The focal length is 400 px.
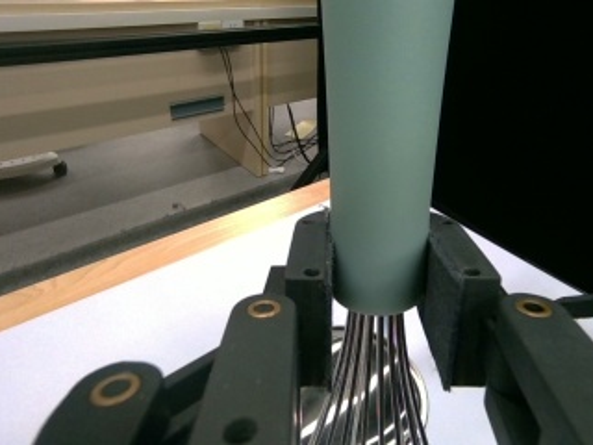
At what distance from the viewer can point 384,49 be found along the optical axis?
7.1 centimetres

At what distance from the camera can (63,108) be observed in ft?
4.29

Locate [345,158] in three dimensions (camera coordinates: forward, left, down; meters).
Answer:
(0.083, -0.010, -0.013)

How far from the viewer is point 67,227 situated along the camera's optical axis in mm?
1565

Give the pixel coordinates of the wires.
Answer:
[375,381]

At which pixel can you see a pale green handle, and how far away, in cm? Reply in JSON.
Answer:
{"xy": [382, 139], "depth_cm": 7.8}

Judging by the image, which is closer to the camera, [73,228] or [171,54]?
[171,54]

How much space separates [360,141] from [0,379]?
0.43 m

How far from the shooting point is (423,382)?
36.8 centimetres

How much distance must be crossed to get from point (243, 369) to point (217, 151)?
210.0 centimetres

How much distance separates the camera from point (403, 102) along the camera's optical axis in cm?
7.4

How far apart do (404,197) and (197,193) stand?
1.75m

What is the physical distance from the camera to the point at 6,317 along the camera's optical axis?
451 millimetres

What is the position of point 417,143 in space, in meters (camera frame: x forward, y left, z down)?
(0.079, -0.024, -0.016)

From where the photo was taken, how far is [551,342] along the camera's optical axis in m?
0.06

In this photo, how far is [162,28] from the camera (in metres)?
1.33

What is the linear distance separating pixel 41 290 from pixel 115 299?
0.334 ft

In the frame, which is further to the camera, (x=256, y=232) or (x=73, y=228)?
(x=73, y=228)

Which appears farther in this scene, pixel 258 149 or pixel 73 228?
pixel 258 149
